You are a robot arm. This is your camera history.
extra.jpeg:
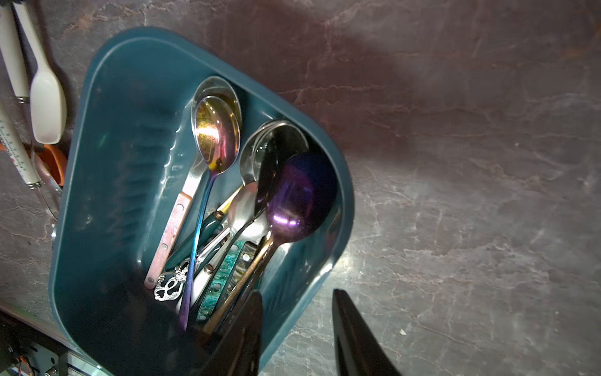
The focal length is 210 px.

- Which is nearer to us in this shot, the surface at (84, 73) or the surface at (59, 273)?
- The surface at (59, 273).
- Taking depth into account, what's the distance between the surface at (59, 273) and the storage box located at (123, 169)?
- 87 millimetres.
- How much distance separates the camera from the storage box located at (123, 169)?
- 160 millimetres.
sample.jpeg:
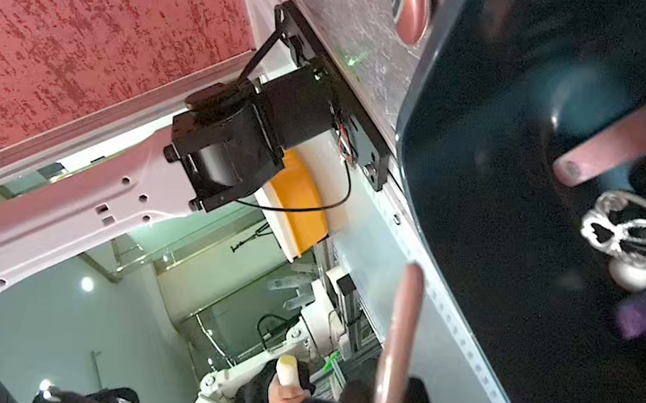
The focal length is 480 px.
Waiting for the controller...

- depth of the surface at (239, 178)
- 409 millimetres.
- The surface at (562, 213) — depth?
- 189 millimetres.
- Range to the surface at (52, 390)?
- 222 millimetres.
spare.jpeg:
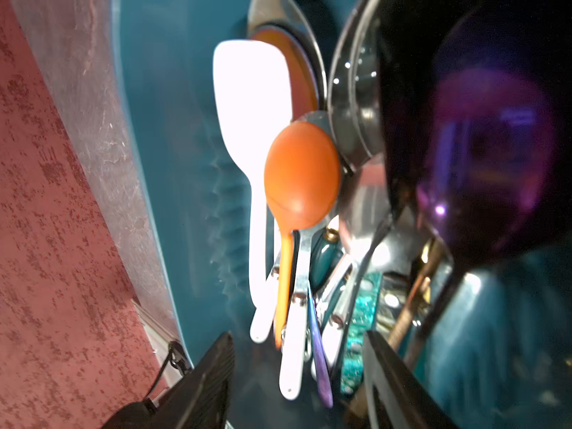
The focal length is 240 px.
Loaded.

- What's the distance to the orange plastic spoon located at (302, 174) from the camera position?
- 98 millimetres.
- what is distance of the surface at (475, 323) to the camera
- 98 millimetres.
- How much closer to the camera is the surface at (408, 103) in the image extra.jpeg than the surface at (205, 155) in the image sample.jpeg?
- 250 millimetres.
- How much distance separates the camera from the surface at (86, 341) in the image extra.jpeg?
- 178 millimetres.
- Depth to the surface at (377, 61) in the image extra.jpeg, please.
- 143 millimetres.
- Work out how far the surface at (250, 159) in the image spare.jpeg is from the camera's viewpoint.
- 134 millimetres.
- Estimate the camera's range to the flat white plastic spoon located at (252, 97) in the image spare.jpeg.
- 111 millimetres.
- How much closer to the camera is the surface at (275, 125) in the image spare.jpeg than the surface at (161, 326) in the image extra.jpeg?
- 104 millimetres.
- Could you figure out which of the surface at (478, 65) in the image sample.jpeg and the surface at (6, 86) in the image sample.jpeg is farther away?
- The surface at (6, 86) in the image sample.jpeg.
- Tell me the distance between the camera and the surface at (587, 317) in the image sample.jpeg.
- 183 millimetres.
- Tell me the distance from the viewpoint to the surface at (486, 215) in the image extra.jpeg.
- 150 millimetres.
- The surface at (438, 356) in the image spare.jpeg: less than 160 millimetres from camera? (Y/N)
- Y.
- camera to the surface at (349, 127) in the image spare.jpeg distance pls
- 86 millimetres.
